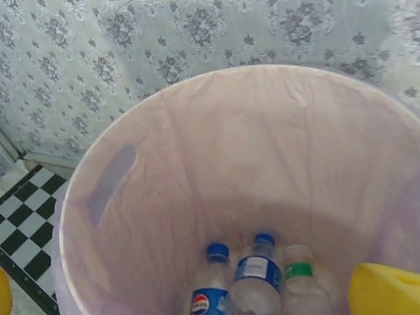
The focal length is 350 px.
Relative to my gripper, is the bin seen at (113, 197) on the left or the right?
Left.

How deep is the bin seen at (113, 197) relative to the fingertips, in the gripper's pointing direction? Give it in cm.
20.3 cm.

